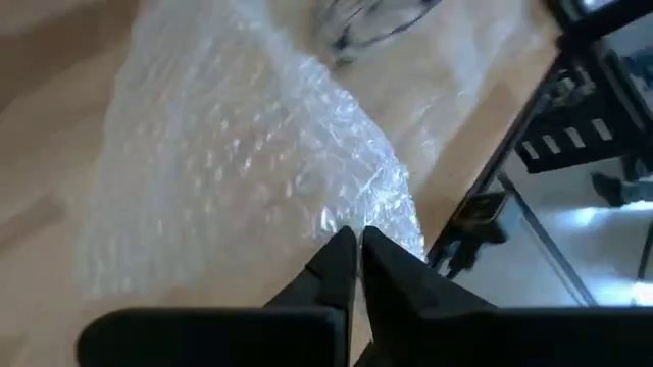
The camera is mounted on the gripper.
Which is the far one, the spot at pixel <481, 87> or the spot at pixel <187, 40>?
The spot at pixel <481, 87>

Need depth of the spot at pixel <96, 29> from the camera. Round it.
0.22 metres

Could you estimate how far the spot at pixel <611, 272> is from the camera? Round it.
1.87 metres

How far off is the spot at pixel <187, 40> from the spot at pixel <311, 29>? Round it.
0.11 metres

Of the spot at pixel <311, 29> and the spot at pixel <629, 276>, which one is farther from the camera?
The spot at pixel <629, 276>

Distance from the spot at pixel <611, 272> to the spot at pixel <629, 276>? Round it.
0.19 metres

